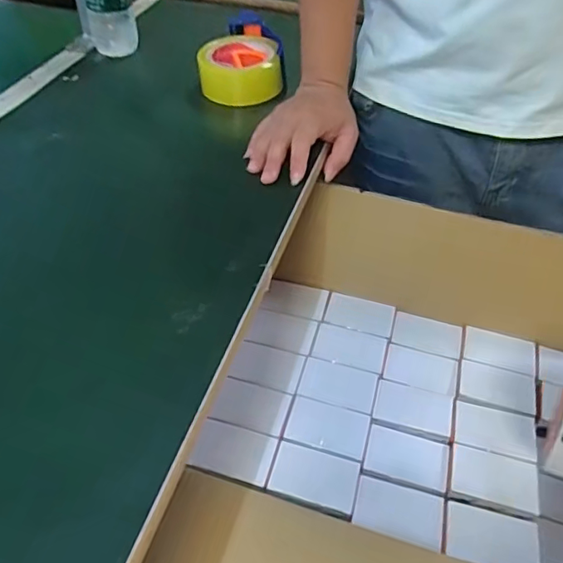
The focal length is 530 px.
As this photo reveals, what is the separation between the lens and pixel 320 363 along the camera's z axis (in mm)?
711

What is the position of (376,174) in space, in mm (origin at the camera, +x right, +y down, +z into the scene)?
(132, -148, 739)

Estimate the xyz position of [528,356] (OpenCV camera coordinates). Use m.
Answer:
(0.337, 0.102, 0.726)

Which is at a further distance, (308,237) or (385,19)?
(308,237)

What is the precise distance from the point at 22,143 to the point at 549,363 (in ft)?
2.363

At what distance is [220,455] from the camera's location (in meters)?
0.600

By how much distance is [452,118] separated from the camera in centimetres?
63.4

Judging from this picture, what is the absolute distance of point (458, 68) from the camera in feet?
1.920

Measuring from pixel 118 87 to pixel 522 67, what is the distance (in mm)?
513

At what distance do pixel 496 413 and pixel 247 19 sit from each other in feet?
2.003

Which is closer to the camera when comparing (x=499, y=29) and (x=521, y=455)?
(x=499, y=29)

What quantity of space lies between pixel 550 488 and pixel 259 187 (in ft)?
1.868

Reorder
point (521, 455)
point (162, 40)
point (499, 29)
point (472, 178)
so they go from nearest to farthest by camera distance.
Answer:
1. point (499, 29)
2. point (521, 455)
3. point (472, 178)
4. point (162, 40)

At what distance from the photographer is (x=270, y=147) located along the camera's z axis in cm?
58.5

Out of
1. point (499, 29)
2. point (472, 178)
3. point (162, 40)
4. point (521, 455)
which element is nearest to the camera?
point (499, 29)

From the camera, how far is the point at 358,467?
2.017 feet

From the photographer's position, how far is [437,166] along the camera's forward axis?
70.1 centimetres

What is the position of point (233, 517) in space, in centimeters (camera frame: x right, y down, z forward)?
(-4.9, 24.4, 55.0)

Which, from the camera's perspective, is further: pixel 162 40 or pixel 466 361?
pixel 162 40

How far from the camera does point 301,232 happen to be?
726mm

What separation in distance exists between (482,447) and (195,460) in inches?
13.25

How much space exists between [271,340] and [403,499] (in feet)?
0.833

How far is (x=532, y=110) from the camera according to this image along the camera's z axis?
0.585 meters
